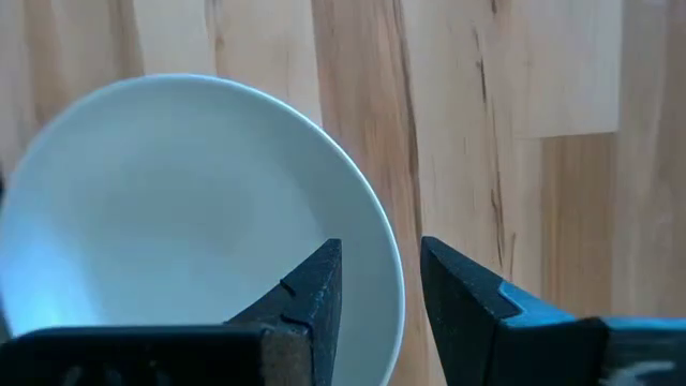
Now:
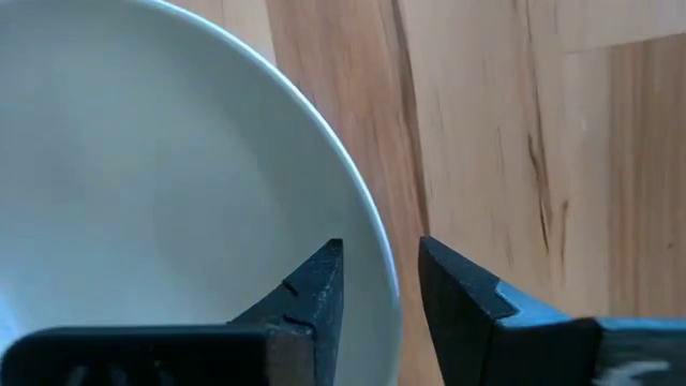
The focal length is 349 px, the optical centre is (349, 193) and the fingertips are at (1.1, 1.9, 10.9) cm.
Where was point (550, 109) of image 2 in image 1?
[505, 174]
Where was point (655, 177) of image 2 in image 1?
[569, 221]
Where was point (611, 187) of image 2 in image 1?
[543, 226]
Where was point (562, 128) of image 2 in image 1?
[512, 186]
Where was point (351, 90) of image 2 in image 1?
[374, 148]
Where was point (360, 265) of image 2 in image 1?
[373, 270]
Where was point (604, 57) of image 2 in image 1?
[538, 144]
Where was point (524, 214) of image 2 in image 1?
[487, 242]
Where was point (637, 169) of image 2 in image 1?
[559, 216]
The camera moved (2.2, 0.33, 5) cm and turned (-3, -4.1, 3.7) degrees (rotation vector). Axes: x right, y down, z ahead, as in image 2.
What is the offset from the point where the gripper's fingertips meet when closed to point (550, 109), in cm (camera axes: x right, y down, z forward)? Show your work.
Match in image 1: (505, 174)
Lens distortion: small
Corrected for the turn = (505, 174) rotated by (3, 4.1, -3.7) degrees = (535, 143)
Disparity in y = 143 - 109 = 34 px
Pixels from centre = 143 - 193 = -50 px
Depth = (focal length * move down - pixels from centre * move ahead) / disparity = (349 * 0.33 - (-50) * 5) / 34 = (115.17 - (-250)) / 34 = 365.17 / 34 = 10.7 cm
Right of the camera = (x - centre x) * depth / focal length = (550 - 349) * 10.7 / 349 = 6.2 cm
Down from the camera = (y - centre y) * depth / focal length = (109 - 193) * 10.7 / 349 = -2.6 cm
Offset = (right, down, depth) - fingertips = (6.2, -2.6, 10.7) - (1.1, 1.9, 10.9) = (5.1, -4.5, -0.2) cm
If I closed now, would that point be between the fingertips? no
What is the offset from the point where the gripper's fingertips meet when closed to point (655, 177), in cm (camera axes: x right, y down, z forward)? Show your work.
Match in image 1: (569, 221)
Lens distortion: small
Corrected for the turn = (569, 221) rotated by (3, 4.1, -3.7) degrees = (606, 188)
Disparity in x = 606 - 655 = -49 px
Pixels from centre = 606 - 349 = 257 px
Depth = (focal length * move right - pixels from centre * move ahead) / disparity = (349 * 2.2 - 257 * 5) / (-49) = (767.8 - 1285) / (-49) = -517.2 / (-49) = 10.6 cm
Right of the camera = (x - centre x) * depth / focal length = (655 - 349) * 10.6 / 349 = 9.3 cm
Down from the camera = (y - centre y) * depth / focal length = (177 - 193) * 10.6 / 349 = -0.5 cm
Offset = (right, down, depth) - fingertips = (9.3, -0.5, 10.6) - (1.1, 1.9, 10.9) = (8.2, -2.4, -0.3) cm
If I closed now, would that point be between the fingertips? no
